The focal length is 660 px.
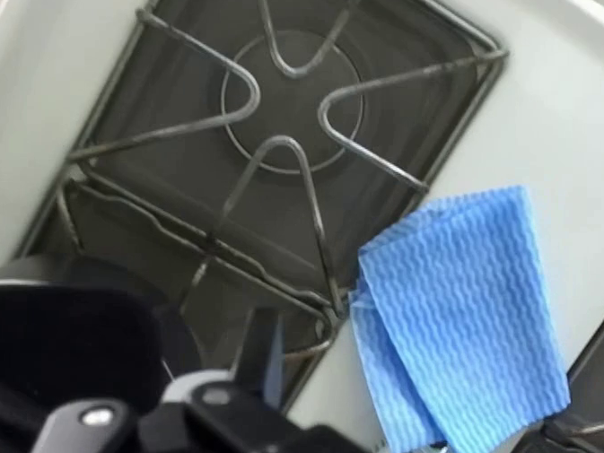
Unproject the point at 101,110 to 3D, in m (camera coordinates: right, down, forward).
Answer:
(-0.130, -0.075, 0.442)

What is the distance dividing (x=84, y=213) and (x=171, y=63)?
117 mm

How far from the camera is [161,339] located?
32.3 cm

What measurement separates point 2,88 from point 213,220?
156mm

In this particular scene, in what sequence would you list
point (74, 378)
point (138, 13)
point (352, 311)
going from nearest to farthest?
1. point (74, 378)
2. point (138, 13)
3. point (352, 311)

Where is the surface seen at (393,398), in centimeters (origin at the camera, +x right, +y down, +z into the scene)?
(6.4, 12.0, 45.1)

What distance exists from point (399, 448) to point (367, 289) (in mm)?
111

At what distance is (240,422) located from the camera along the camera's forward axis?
0.348 feet

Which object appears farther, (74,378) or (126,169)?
(126,169)

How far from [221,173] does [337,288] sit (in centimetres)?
11.6

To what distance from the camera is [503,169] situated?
45.7 centimetres

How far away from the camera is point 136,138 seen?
448 millimetres

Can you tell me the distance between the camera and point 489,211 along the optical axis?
0.45 meters

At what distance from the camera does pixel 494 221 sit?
0.46m

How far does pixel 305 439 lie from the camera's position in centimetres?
9.4

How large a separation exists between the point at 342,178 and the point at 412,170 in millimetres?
49

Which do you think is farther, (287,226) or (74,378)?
(287,226)

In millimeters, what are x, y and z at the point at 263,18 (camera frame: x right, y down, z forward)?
(-25, -135, 438)

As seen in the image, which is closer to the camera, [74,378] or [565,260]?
[74,378]

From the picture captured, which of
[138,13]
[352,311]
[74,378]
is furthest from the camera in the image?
[352,311]

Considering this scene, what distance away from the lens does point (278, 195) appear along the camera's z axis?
0.46 m

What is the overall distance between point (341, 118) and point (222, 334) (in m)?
0.18

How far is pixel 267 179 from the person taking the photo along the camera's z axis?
1.510ft
